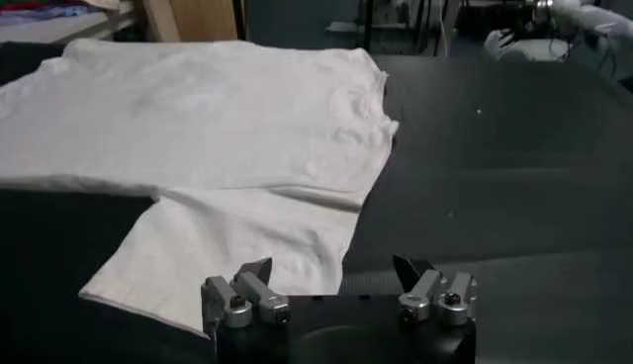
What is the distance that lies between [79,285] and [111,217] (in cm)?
7.3

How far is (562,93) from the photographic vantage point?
0.487 meters

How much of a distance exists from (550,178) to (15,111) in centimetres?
69.3

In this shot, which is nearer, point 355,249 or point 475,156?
point 355,249

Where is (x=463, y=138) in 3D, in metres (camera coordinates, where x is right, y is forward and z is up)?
(0.178, 0.398, 0.059)

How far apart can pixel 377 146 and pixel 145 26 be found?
3.566 feet

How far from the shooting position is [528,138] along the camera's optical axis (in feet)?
1.300

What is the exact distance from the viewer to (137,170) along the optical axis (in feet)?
1.145

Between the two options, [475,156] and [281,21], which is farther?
[281,21]

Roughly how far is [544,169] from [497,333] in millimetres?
216

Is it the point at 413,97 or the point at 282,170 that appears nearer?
the point at 282,170

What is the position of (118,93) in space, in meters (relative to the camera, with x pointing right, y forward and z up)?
(-0.308, 0.496, 0.144)

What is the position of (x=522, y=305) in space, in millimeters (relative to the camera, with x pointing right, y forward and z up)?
(149, 236, -86)

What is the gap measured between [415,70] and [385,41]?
9.648 ft

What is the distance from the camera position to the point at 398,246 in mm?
277

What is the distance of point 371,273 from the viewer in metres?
0.258

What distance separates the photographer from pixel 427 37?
3285 millimetres

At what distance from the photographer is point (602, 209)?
30.6 centimetres

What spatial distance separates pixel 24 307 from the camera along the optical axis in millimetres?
241

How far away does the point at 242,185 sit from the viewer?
1.087 ft

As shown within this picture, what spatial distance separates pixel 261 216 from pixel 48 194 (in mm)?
231

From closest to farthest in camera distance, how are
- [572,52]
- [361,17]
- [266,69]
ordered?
[266,69] → [572,52] → [361,17]

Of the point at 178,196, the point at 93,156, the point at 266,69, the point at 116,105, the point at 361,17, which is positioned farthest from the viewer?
the point at 361,17
